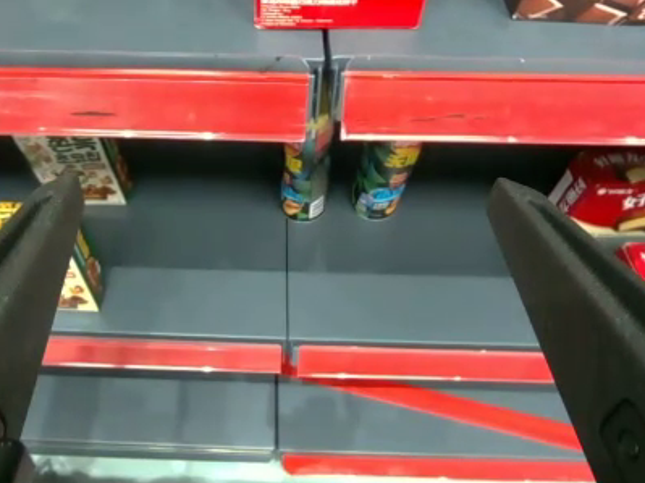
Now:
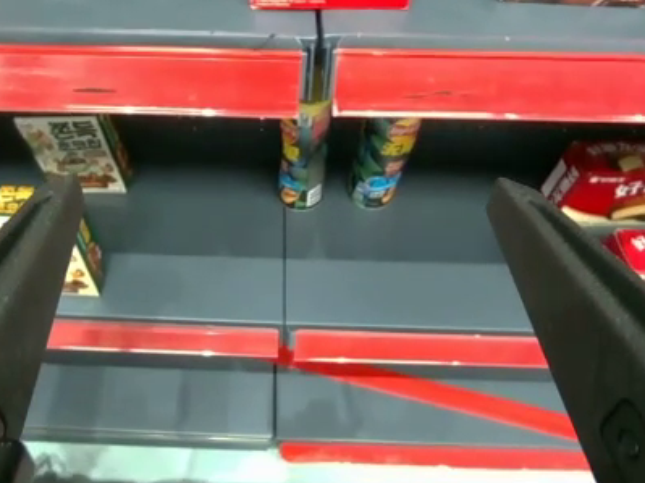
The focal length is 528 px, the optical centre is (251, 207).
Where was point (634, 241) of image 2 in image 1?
[644, 256]
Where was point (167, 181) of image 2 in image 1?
[167, 193]
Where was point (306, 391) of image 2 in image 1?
[306, 404]
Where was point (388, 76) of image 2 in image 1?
[398, 99]
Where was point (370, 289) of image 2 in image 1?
[374, 304]
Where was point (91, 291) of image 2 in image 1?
[90, 306]
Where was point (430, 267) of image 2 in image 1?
[435, 281]
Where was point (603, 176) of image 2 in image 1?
[611, 188]
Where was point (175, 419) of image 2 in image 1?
[173, 431]
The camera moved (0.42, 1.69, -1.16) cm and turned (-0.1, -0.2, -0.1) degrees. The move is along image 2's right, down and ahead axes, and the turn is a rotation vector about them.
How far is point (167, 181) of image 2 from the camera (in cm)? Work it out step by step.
Same point in image 1: (167, 193)
Lens distortion: small
Without the rotation = (167, 193) rotated by (0.1, 0.2, 0.1) degrees = (169, 192)
Parallax in y = 192 - 181 = 11 px
Pixels from centre = 192 - 207 = -15 px
Depth = (focal length * move down - pixels from centre * move ahead) / parallax = (528 * 1.69 - (-15) * (-1.16)) / 11 = (892.32 - 17.4) / 11 = 874.92 / 11 = 79.5 cm
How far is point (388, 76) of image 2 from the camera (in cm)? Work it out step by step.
Same point in image 1: (398, 99)
Lens distortion: small
Without the rotation = (398, 99) rotated by (0.1, 0.2, 0.1) degrees = (400, 98)
Parallax in y = 98 - 76 = 22 px
Pixels from centre = 98 - 207 = -109 px
Depth = (focal length * move down - pixels from centre * move ahead) / parallax = (528 * 1.69 - (-109) * (-1.16)) / 22 = (892.32 - 126.44) / 22 = 765.88 / 22 = 34.8 cm
